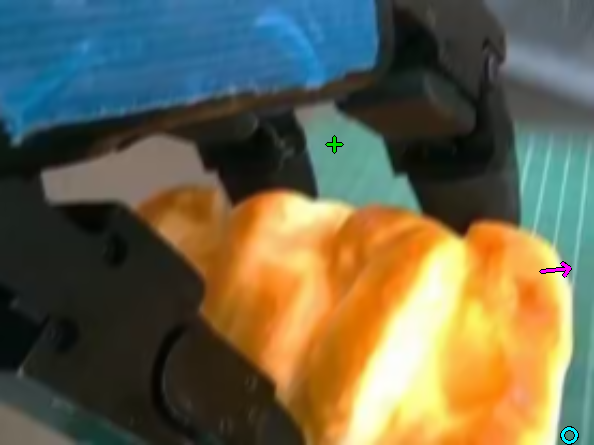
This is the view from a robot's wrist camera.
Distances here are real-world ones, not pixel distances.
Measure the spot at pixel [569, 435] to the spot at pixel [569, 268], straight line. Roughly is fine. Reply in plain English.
78 mm
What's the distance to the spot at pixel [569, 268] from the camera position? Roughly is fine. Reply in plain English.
Roughly 270 mm.
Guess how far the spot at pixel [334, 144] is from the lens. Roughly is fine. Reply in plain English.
I'd say 362 mm.
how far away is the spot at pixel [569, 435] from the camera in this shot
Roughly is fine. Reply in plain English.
Looks like 216 mm.
